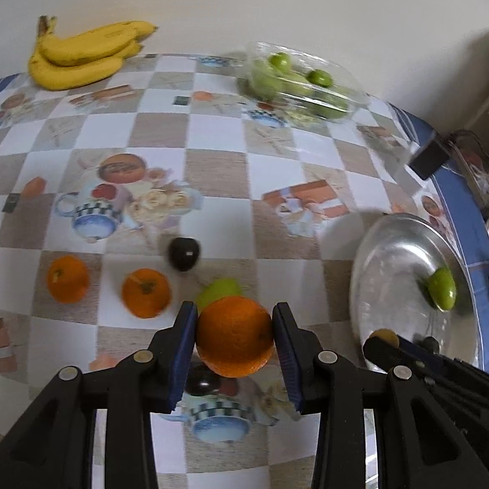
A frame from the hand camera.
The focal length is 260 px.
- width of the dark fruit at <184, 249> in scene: 2.5 cm
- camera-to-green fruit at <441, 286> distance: 22.1 cm
